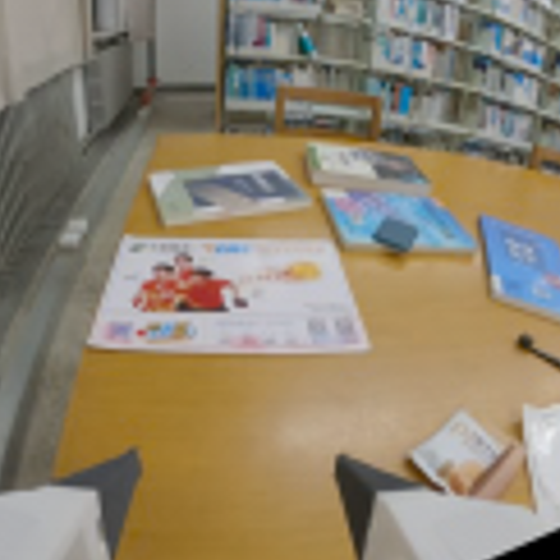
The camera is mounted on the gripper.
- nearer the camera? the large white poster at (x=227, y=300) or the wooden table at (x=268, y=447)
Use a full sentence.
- Weighing the large white poster at (x=227, y=300) against the wooden table at (x=268, y=447) for camera distance, the nearer is the wooden table.
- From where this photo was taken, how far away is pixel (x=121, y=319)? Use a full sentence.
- The range from the camera to pixel (x=121, y=319) is 44.6 centimeters.
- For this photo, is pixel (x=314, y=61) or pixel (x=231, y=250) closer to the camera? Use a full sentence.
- From the camera's viewpoint, the closer of pixel (x=314, y=61) and pixel (x=231, y=250) is pixel (x=231, y=250).
